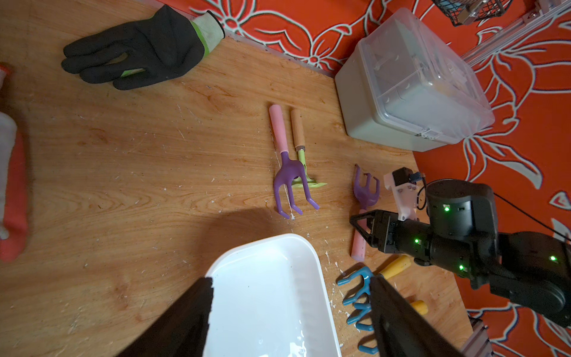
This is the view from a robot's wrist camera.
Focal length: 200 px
Query: Shift needed to aim at the black glove located at (165, 43), excluding any forward motion? In centimeters, please.
Result: 19.4 centimeters left / 11.5 centimeters up
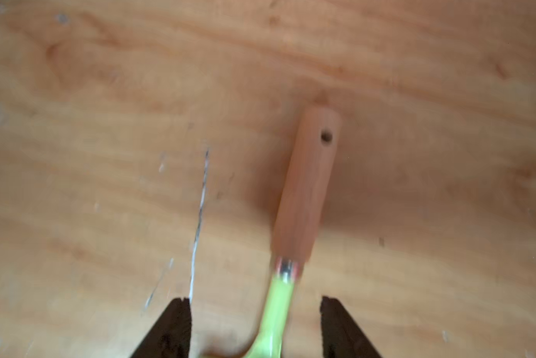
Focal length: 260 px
Query: Shift needed to aim at the wooden handle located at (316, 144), excluding any forward motion? In centimeters, please.
Result: 3.0 centimeters right / 3.3 centimeters up
